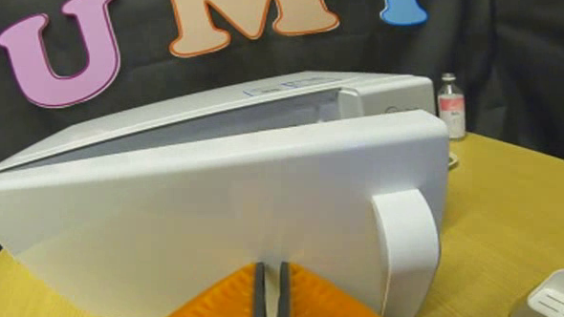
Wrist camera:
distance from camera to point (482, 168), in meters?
About 0.441 m.
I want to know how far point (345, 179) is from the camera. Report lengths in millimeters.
About 123 mm.
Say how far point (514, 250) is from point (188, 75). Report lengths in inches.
About 24.2 in.
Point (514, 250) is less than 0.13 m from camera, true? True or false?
False.
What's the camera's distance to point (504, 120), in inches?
About 28.5 in.
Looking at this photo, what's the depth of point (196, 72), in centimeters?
About 55.6 cm.
